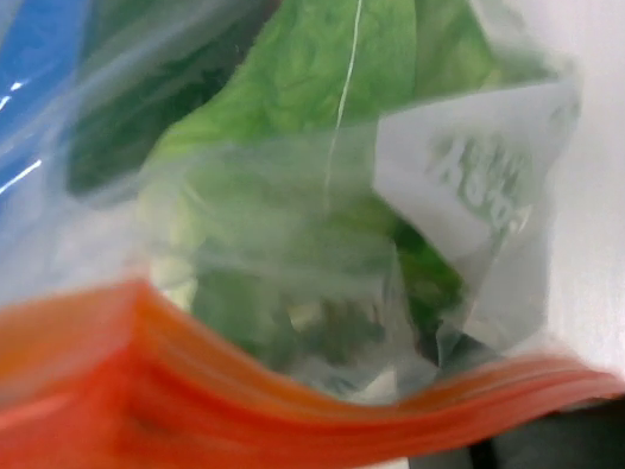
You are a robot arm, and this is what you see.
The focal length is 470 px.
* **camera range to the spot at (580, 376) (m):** 0.169
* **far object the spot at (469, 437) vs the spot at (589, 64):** spot at (589, 64)
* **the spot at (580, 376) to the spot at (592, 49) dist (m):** 0.134
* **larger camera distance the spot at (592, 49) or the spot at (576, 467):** spot at (592, 49)
